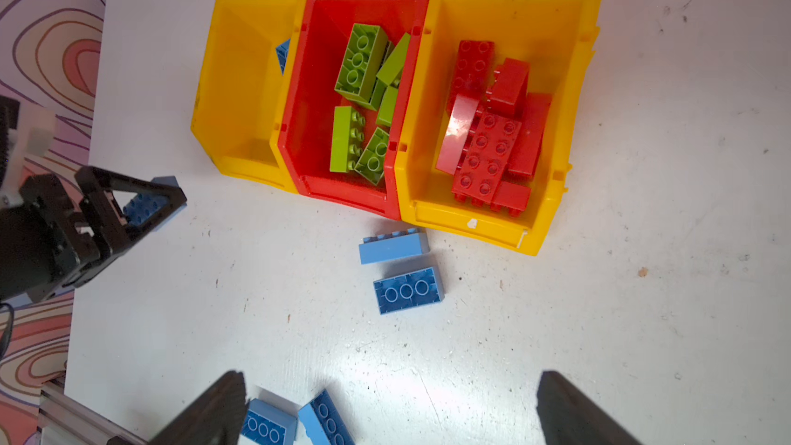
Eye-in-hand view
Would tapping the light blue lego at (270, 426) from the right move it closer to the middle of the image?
no
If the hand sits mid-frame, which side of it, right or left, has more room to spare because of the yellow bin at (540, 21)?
left
